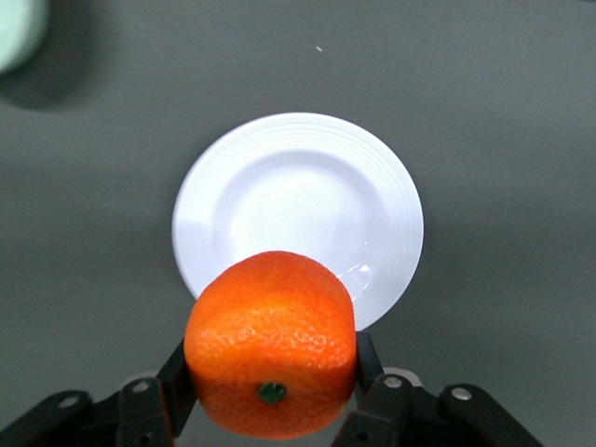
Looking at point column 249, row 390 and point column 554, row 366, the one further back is point column 554, row 366.
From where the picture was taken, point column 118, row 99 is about 310 millimetres away.
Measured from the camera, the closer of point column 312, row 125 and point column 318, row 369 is point column 318, row 369.
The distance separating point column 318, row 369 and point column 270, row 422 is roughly 28 millimetres.
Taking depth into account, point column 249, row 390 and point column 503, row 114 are 328 millimetres apart.
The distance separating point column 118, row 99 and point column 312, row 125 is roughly 170 millimetres.
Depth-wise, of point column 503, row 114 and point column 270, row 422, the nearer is point column 270, row 422.
